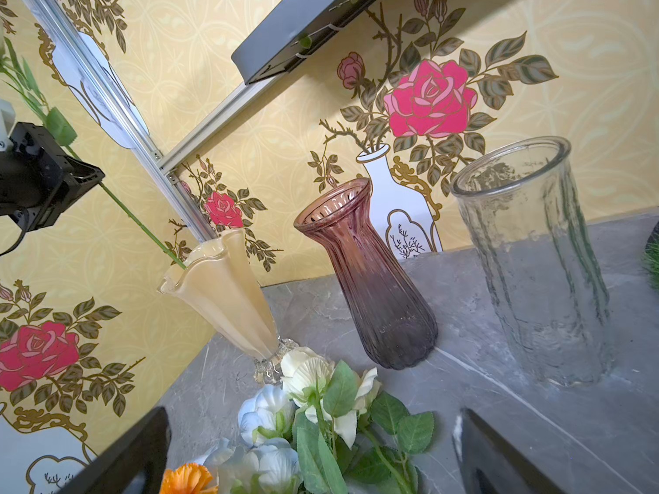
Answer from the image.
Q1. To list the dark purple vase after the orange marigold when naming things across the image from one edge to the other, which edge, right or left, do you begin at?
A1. left

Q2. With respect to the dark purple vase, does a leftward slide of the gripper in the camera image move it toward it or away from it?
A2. away from it

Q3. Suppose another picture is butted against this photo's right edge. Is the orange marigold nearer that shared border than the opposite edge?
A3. no

